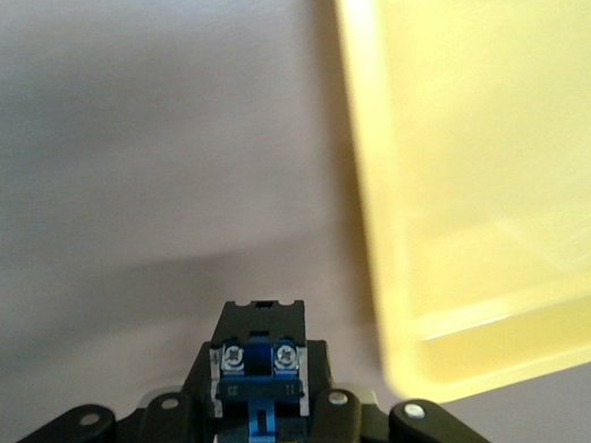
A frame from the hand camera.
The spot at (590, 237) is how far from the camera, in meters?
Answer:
About 0.262 meters.
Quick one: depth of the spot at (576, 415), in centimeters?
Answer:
Somewhere near 33.3 centimeters.
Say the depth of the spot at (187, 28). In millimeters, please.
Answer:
It's about 175 millimeters away.
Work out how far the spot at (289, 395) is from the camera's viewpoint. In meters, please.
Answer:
Its depth is about 0.119 meters.
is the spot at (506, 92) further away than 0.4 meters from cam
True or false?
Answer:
false
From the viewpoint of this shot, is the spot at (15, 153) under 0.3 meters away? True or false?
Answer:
true
